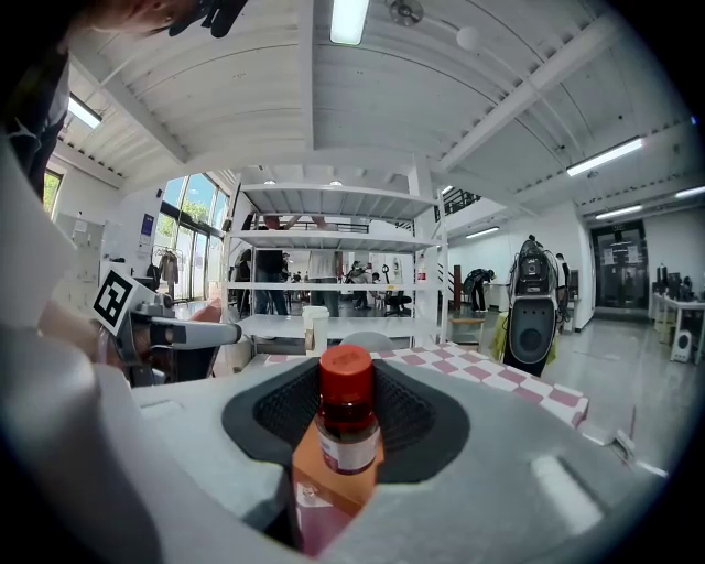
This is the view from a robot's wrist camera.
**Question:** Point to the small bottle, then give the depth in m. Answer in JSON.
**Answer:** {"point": [347, 430], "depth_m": 0.08}

